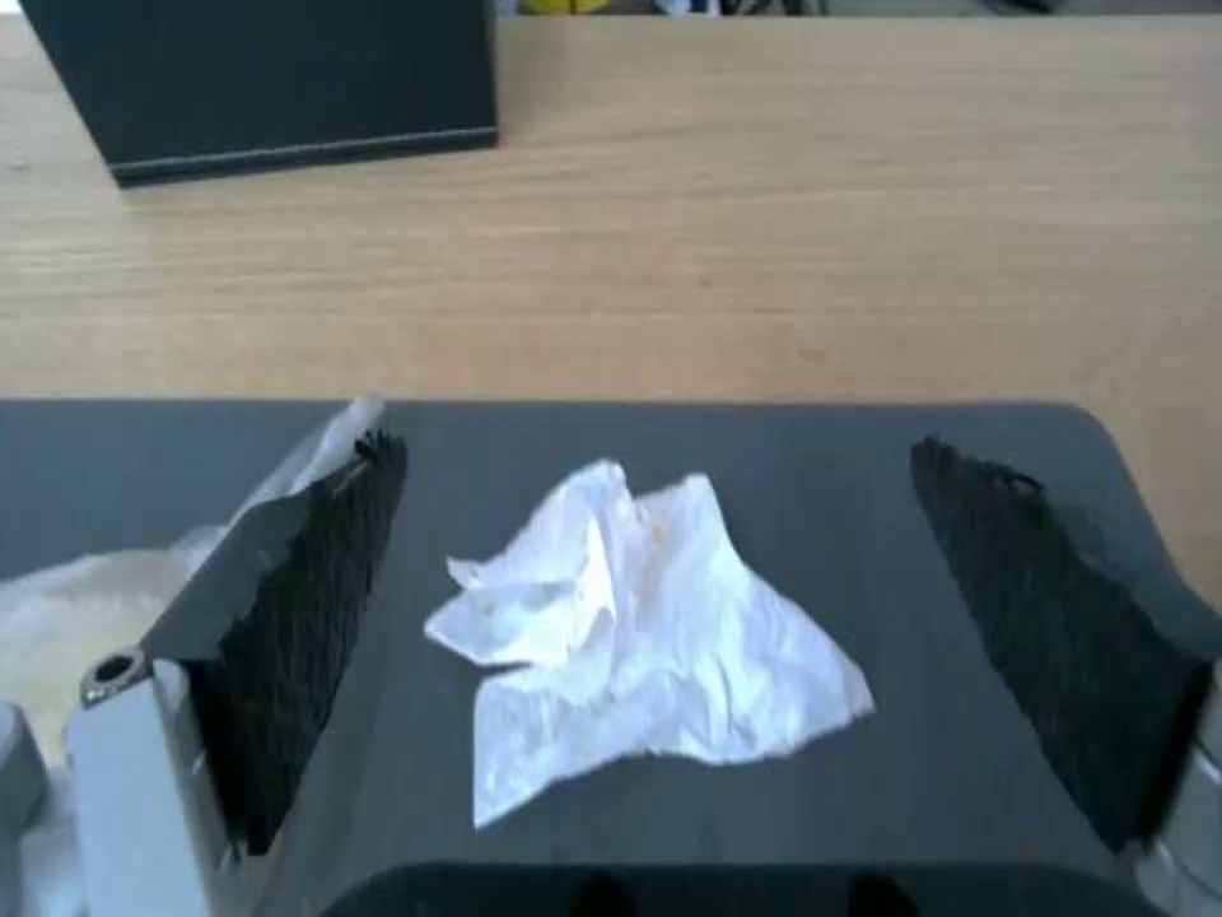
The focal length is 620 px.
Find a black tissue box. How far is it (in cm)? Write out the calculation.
Position in the image: (267, 77)
Opposite edges: (68, 92), (495, 92)
Size in pixels = 495 - 68 = 427 px
Physical size ≈ 19.9 cm
Distance from the camera = focal length * physical size / size in pixels = 620 * 19.9 / 427 = 28.9 cm
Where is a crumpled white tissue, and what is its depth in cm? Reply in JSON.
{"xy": [635, 624], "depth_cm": 17.0}
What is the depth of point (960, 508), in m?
0.11
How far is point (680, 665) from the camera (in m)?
0.17
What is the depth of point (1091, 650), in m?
0.08
